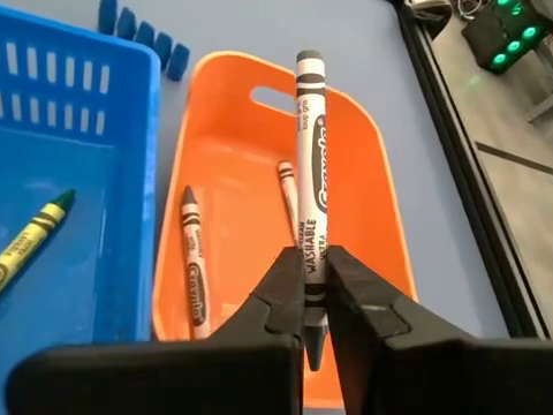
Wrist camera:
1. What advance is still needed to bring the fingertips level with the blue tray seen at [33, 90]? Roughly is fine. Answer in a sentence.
Measured along the approach axis, the fingertips are short of the blue tray seen at [33, 90] by 8 centimeters.
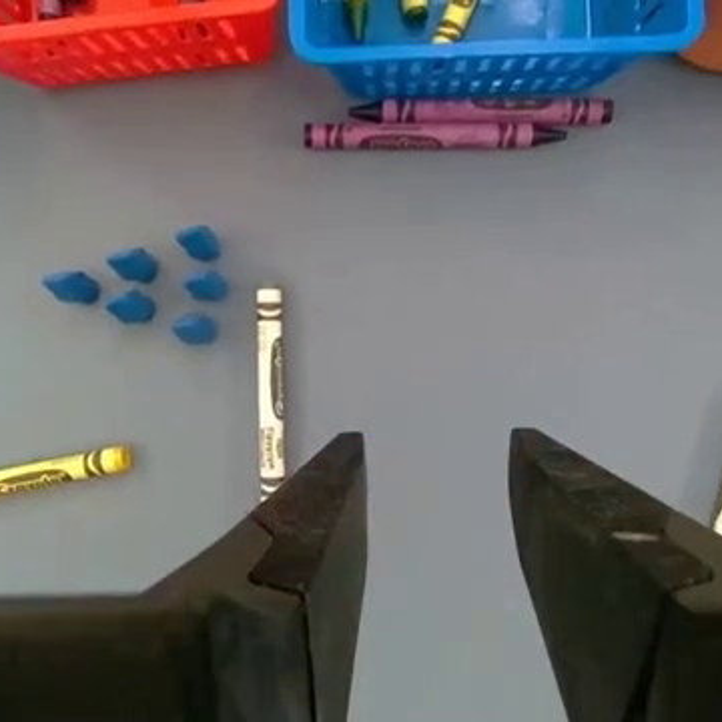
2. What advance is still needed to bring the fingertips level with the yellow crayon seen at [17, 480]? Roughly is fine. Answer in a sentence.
Measured along the approach axis, the fingertips are short of the yellow crayon seen at [17, 480] by 10 centimeters.
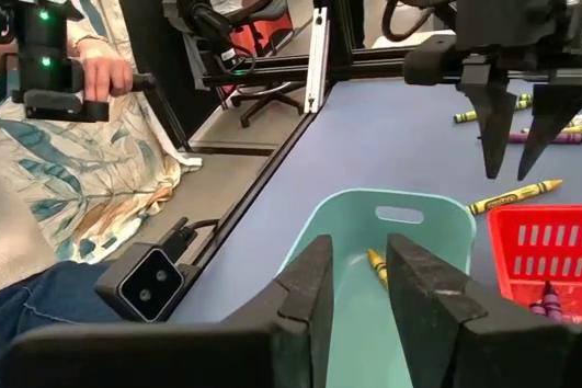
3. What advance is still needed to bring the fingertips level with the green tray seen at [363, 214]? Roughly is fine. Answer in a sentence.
Measured along the approach axis, the fingertips are short of the green tray seen at [363, 214] by 14 centimeters.
